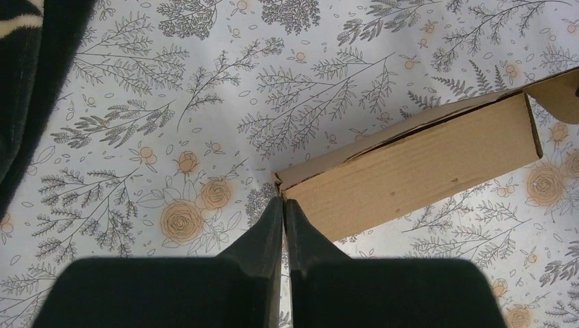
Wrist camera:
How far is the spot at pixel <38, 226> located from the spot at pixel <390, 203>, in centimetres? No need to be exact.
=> My estimate is 30 cm.
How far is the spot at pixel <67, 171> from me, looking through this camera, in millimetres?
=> Roughly 264 mm from the viewpoint.
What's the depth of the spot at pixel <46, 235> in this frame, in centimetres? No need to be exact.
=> Roughly 26 cm from the viewpoint.
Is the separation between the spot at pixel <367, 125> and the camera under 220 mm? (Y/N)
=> N.
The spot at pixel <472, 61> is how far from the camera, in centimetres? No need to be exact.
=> Approximately 29 cm.
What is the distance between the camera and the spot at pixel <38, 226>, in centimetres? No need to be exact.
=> About 26 cm.
